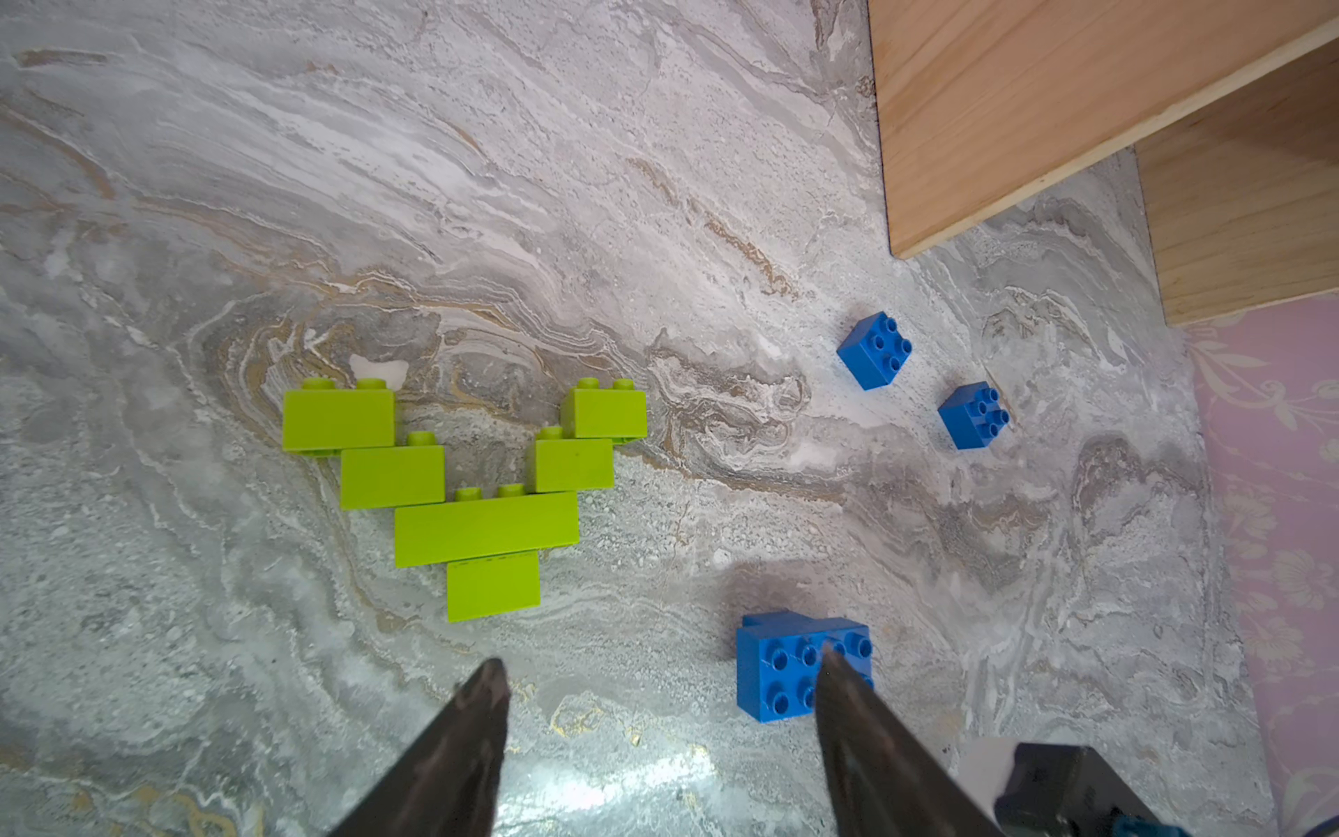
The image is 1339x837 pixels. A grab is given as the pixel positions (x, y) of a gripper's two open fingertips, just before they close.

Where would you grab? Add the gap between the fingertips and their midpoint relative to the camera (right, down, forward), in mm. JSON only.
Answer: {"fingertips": [[502, 622], [519, 415]], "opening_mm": 81, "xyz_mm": [-65, 41, 199]}

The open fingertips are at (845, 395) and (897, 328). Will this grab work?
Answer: Yes

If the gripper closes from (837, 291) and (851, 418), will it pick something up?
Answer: No

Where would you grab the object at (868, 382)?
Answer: [[857, 292], [875, 418]]

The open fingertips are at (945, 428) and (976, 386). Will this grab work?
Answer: Yes

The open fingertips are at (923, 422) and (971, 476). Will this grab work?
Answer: No

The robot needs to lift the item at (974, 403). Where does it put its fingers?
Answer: [[927, 396], [995, 453]]

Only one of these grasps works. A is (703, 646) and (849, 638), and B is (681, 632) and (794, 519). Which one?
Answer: A

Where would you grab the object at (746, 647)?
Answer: [[718, 709], [832, 598]]

